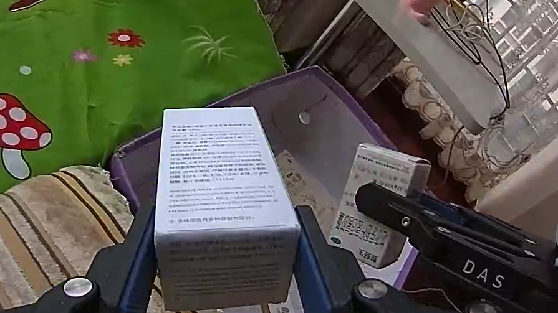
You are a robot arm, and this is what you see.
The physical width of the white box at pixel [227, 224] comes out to 0.040 meters.
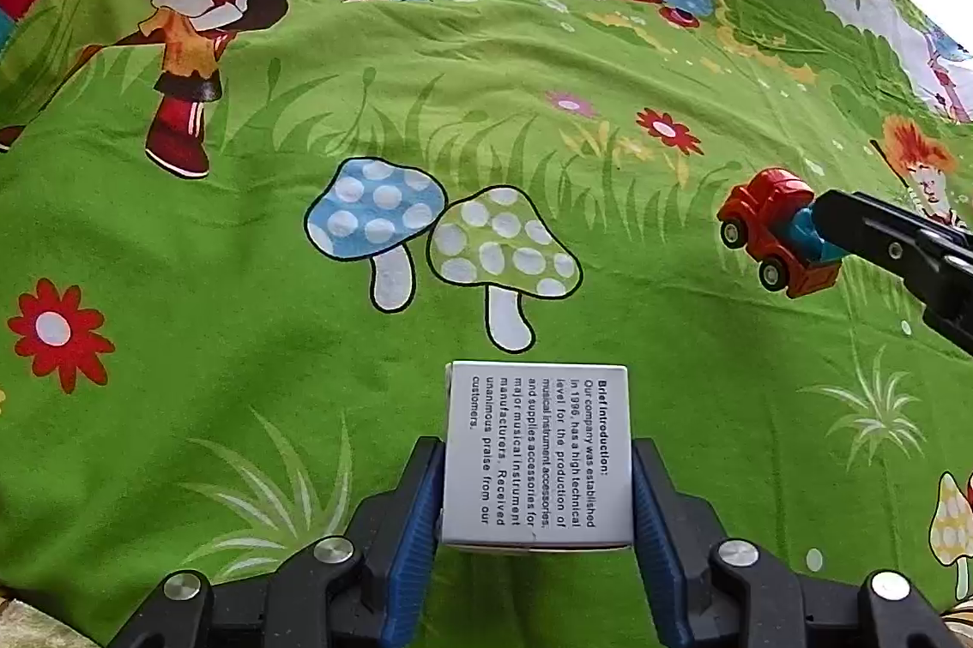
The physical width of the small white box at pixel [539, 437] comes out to 0.038 meters.
